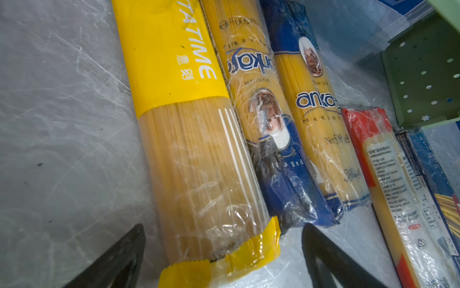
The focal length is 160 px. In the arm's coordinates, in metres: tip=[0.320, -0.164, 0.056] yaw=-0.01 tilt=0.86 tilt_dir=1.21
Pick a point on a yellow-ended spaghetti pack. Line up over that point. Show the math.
Yellow-ended spaghetti pack: at (221, 233)
Going straight down, the gripper lands at: (217, 231)
Error right in the picture: about 0.003 m
Error up in the picture: about -0.001 m
Picture right, in the arm's axes = (cos(yaw), sin(yaw)) = (cos(-0.01), sin(-0.01)) = (1.000, -0.010)
Picture up, in the arm's axes = (-sin(yaw), cos(yaw)) = (0.010, 1.000)
Move = error right * picture right + error up * picture up = 0.003 * (1.000, -0.010) + (-0.001) * (0.010, 1.000) = (0.003, -0.001) m
Goal = tip + move = (0.320, -0.164) + (0.003, -0.001) = (0.323, -0.165) m
Length of the move = sqrt(0.003^2 + (-0.001)^2) = 0.003 m
Lined up before the move (within 0.02 m)? 0.003 < 0.02, so yes
